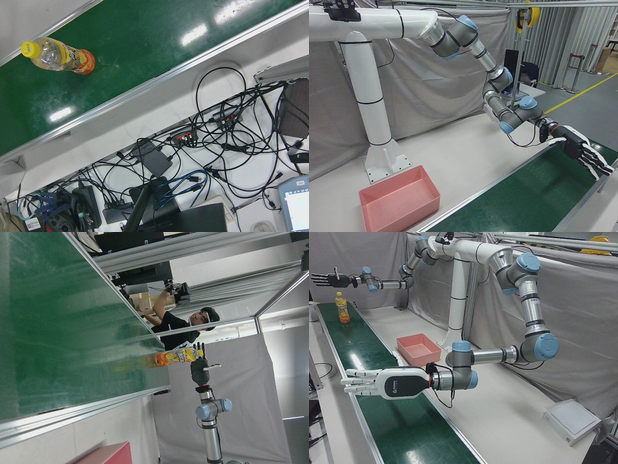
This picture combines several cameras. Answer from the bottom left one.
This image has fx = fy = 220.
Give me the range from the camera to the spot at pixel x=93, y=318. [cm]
That's 38.4 cm.
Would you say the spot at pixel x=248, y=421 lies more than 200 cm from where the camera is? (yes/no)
no
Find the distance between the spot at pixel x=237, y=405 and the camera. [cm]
It's about 163.2 cm away.
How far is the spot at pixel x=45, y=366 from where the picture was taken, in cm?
The spot at pixel x=45, y=366 sits about 23.0 cm away.
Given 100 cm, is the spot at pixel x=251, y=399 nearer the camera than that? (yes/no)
no
